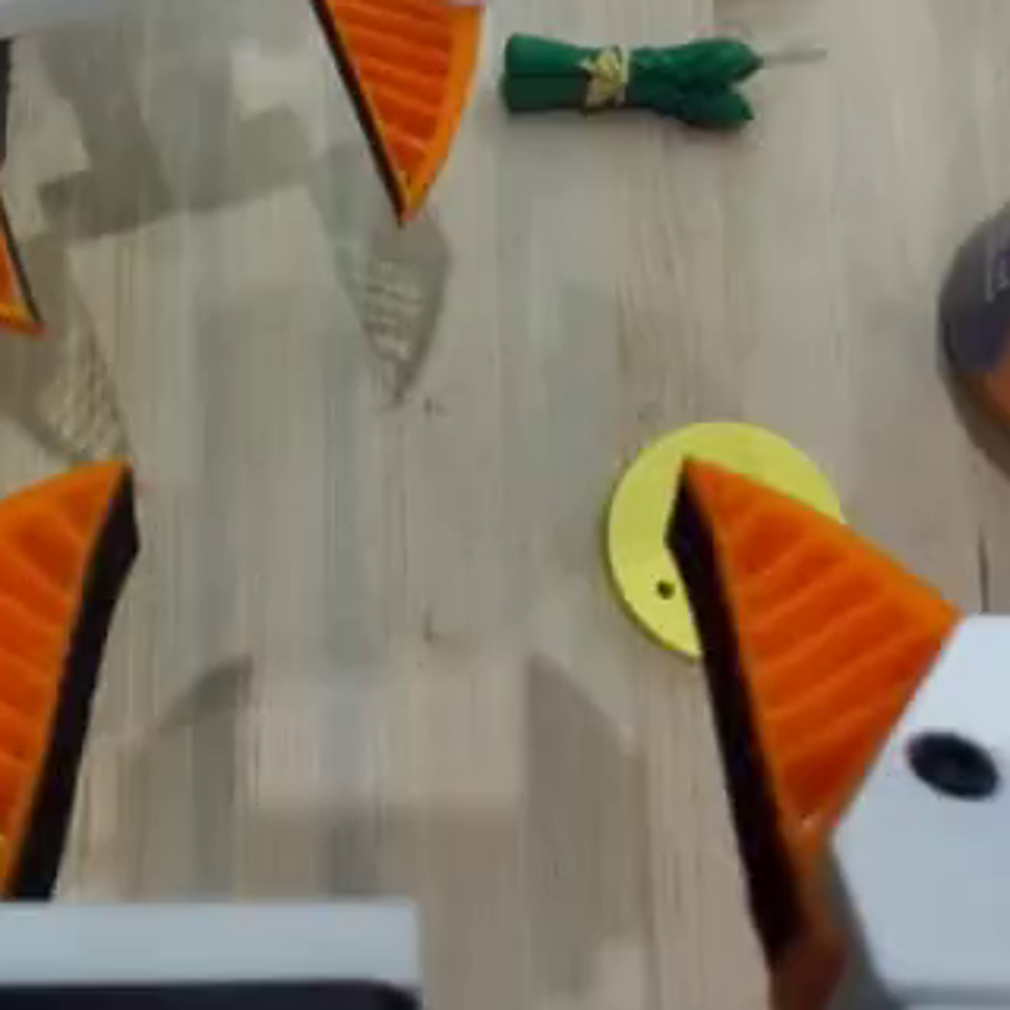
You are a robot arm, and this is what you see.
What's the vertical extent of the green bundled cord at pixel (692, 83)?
about 2.7 centimeters
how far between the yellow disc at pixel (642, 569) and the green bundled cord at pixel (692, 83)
about 19.5 centimeters
